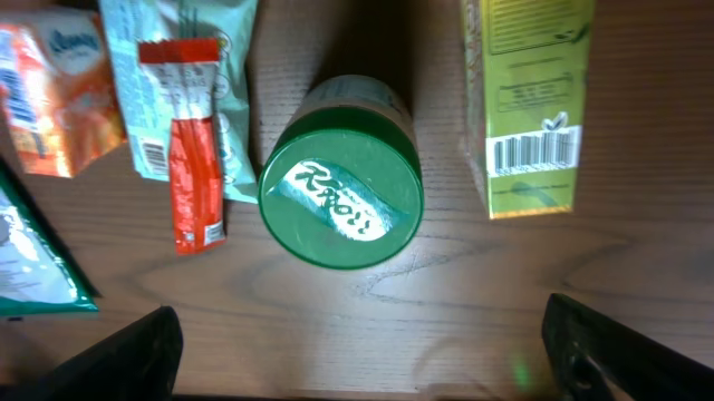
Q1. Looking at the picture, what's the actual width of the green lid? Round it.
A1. 6 centimetres

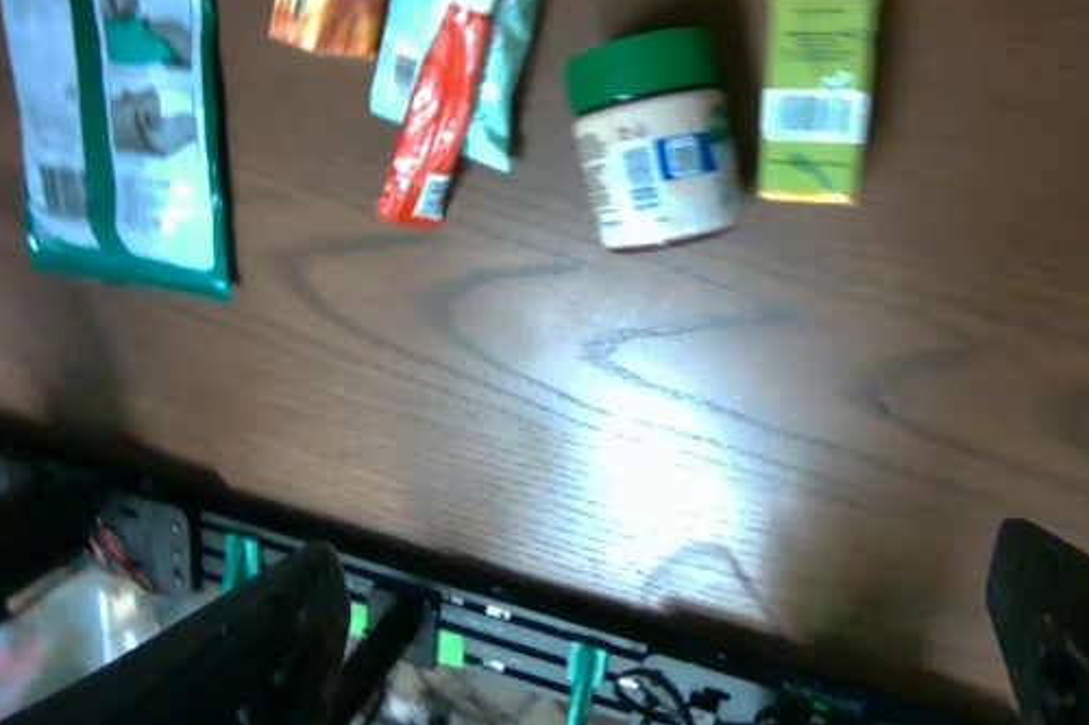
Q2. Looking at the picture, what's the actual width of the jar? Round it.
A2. 6 centimetres

